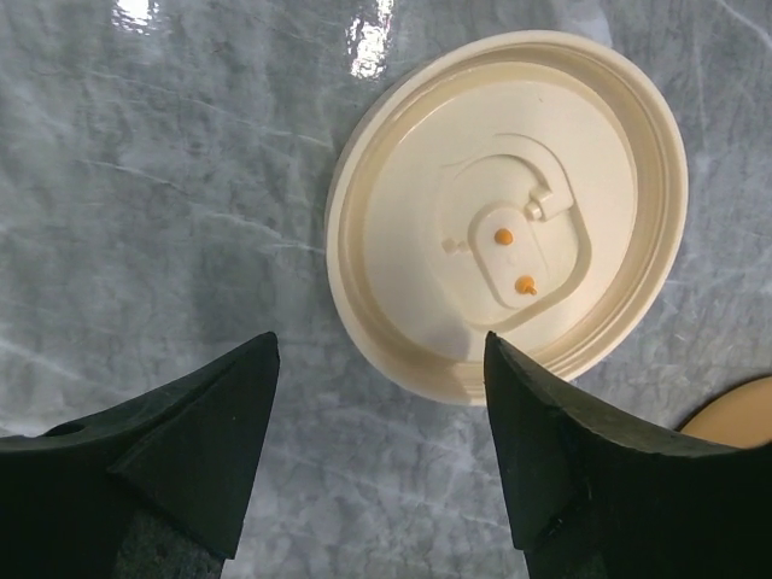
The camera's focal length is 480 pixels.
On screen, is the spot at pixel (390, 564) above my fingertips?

No

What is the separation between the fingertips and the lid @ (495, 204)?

Around 2 inches

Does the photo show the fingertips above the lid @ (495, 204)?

No

